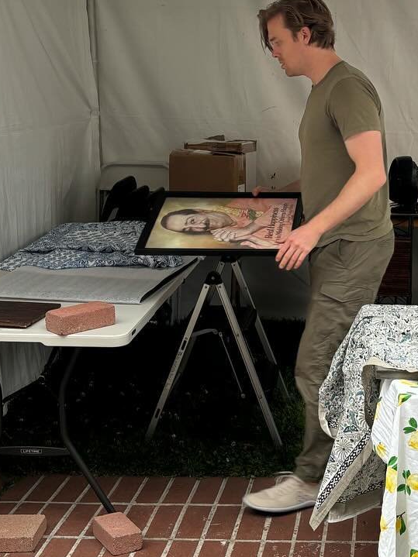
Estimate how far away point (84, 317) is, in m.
3.60
